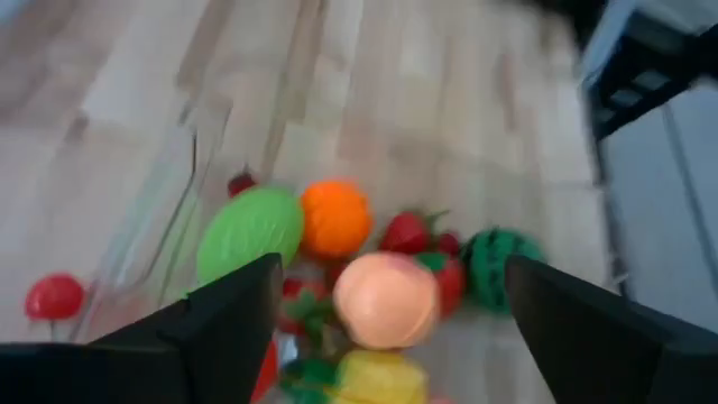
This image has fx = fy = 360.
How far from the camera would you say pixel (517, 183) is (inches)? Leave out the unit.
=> 13.5
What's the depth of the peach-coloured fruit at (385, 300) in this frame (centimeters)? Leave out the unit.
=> 18.1
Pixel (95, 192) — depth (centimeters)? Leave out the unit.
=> 22.4
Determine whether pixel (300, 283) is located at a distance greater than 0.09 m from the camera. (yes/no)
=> yes
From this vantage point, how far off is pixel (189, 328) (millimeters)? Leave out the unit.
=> 62
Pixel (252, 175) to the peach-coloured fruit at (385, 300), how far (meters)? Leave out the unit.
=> 0.140
